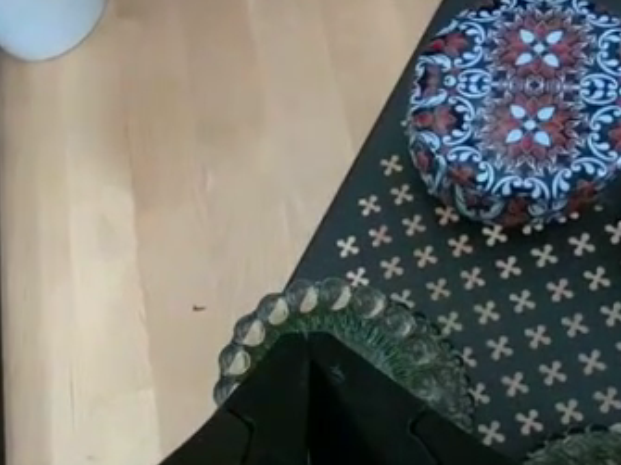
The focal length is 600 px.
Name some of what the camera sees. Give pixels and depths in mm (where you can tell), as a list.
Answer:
- round purple patterned holder (534,76): 166 mm
- green glass holder (397,349)

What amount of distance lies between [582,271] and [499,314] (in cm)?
2.8

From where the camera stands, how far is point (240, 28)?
403 millimetres

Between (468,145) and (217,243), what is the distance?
0.217 meters

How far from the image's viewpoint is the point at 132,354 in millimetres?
342

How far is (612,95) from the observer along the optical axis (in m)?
0.162

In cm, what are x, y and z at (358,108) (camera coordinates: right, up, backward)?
(2.8, 7.5, -37.1)

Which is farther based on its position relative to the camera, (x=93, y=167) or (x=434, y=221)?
(x=93, y=167)

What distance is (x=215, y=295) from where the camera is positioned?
13.66 inches

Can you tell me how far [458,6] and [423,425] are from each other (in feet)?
0.619

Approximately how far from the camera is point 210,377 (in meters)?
0.332

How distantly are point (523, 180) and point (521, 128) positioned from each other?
14mm

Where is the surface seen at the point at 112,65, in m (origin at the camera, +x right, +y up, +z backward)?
(-0.138, 0.116, -0.409)

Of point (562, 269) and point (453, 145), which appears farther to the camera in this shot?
point (562, 269)

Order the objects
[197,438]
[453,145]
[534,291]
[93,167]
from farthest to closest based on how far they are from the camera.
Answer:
[93,167], [534,291], [453,145], [197,438]

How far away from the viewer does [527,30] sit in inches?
6.70

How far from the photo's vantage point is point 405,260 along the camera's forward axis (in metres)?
0.198

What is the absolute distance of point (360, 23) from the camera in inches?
15.33
